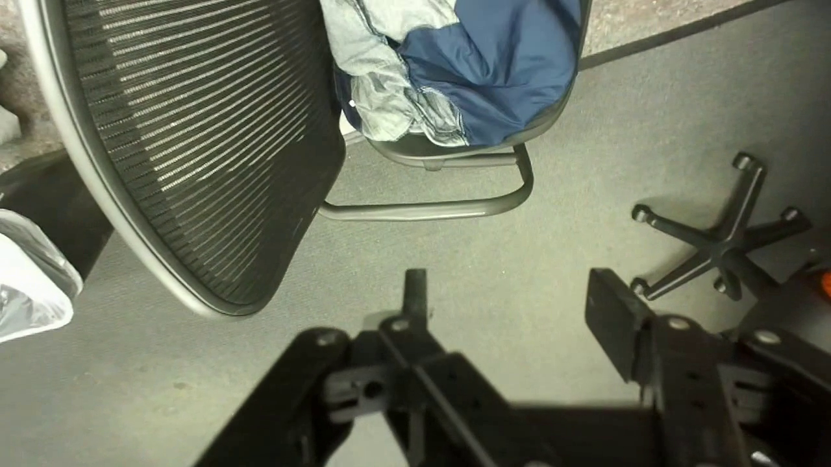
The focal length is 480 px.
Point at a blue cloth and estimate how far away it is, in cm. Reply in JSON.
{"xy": [495, 60], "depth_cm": 70.5}
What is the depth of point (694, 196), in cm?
161.2
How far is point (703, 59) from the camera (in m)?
1.346
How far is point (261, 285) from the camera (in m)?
0.573
